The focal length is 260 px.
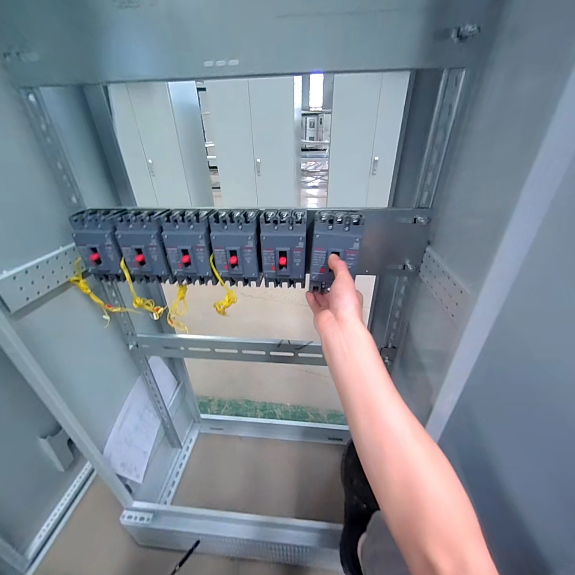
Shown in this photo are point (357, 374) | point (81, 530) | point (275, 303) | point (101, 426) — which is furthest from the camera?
point (275, 303)

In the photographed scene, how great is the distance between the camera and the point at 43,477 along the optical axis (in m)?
0.691

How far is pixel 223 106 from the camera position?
2166mm

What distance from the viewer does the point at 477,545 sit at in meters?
0.236

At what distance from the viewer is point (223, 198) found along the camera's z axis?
102.37 inches

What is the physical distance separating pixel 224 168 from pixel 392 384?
8.507 ft

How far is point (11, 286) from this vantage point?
40.6 cm

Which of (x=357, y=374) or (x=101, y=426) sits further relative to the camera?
(x=101, y=426)

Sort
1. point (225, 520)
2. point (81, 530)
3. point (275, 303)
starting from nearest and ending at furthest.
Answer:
1. point (225, 520)
2. point (81, 530)
3. point (275, 303)

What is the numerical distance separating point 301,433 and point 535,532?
686 mm

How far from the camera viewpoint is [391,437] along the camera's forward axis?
0.275m

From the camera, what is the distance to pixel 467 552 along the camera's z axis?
230 millimetres

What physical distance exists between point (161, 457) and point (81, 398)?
41.1 cm

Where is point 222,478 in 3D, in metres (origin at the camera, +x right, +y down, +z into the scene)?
(-0.223, 0.652, 0.891)

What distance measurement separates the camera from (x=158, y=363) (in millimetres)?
790

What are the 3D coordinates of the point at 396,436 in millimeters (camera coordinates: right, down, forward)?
(115, 157, 274)

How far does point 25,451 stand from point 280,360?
647mm

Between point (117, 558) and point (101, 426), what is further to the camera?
point (117, 558)

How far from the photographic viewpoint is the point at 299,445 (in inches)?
38.74

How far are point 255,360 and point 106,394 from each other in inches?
14.25

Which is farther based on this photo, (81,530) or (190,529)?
(81,530)

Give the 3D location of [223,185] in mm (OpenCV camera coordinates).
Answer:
(-628, -997, 2556)

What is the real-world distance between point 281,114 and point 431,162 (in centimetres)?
210.9
